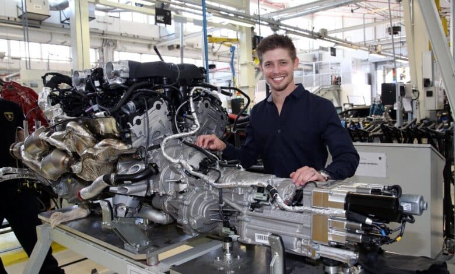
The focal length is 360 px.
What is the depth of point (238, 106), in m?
4.109
